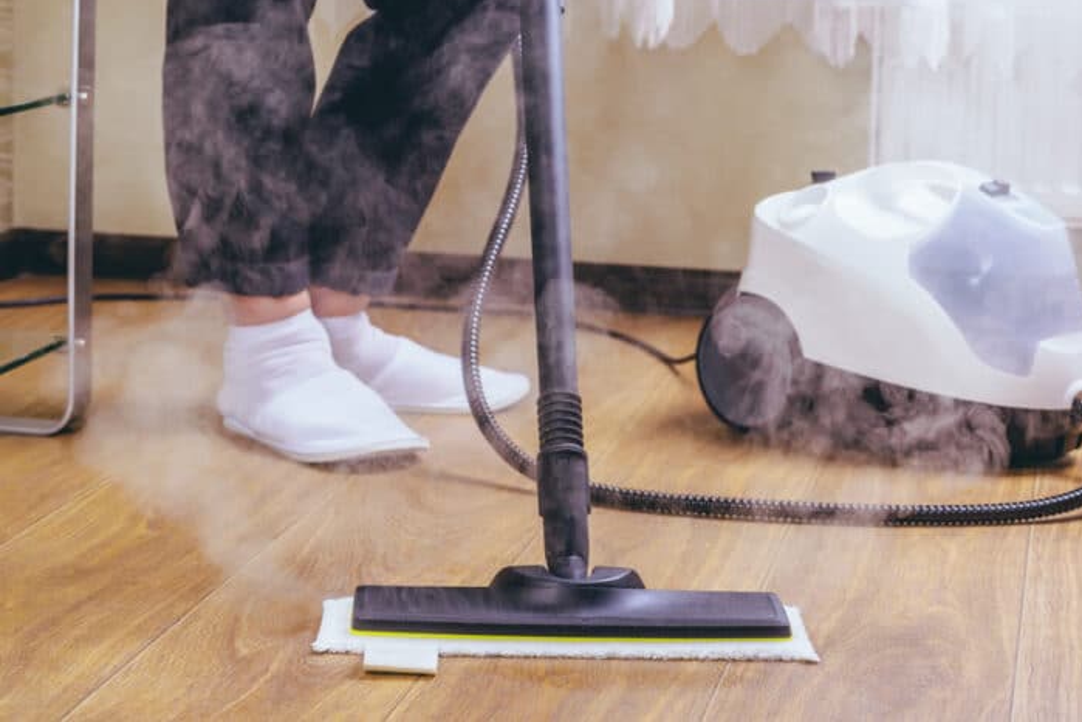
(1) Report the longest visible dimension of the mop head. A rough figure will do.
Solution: about 0.3 meters
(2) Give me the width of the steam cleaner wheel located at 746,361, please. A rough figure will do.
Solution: about 0.1 meters
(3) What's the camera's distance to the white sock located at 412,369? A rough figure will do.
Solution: about 2.0 meters
